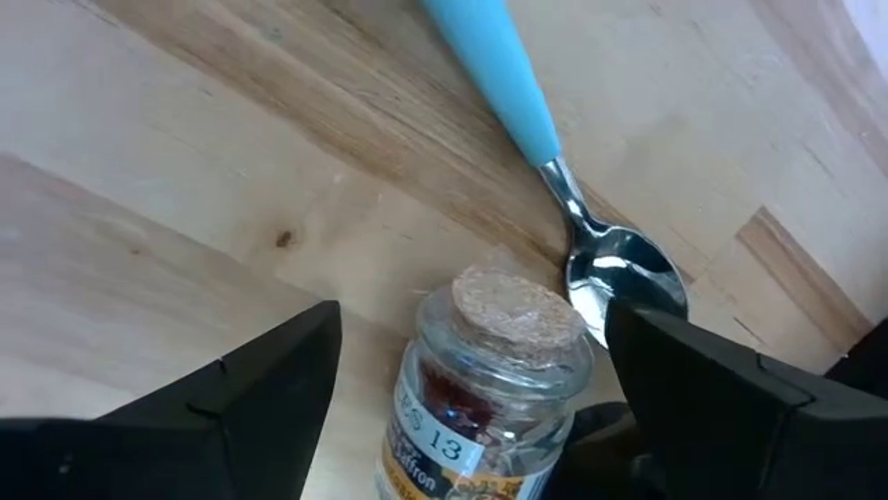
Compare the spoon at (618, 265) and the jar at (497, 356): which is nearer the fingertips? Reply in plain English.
In the comparison of the spoon at (618, 265) and the jar at (497, 356), the gripper's nearest is the jar.
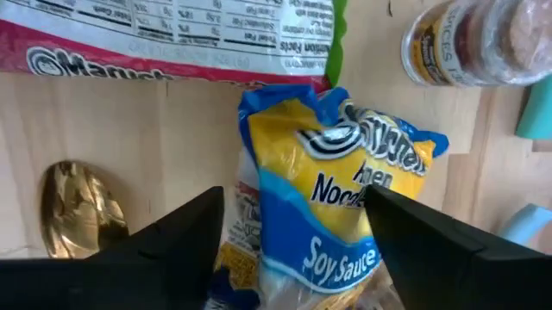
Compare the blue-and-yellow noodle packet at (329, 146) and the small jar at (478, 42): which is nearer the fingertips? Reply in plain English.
In the comparison of the blue-and-yellow noodle packet at (329, 146) and the small jar at (478, 42), the gripper's nearest is the blue-and-yellow noodle packet.
